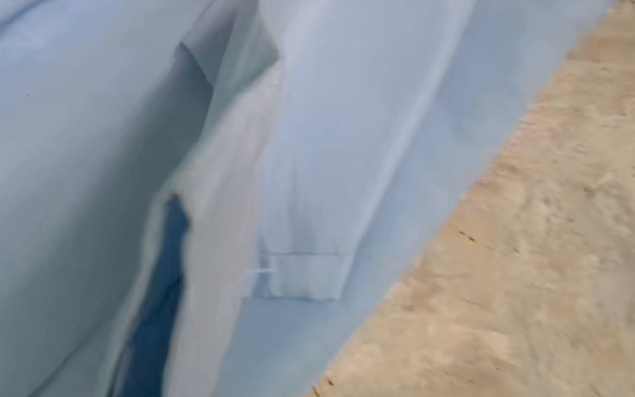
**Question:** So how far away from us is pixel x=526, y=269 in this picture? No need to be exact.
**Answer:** 27 cm

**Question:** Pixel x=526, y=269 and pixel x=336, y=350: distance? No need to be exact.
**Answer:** 9 cm

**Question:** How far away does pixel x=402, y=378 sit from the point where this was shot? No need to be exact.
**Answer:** 26 cm

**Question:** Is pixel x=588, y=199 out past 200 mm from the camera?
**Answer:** yep

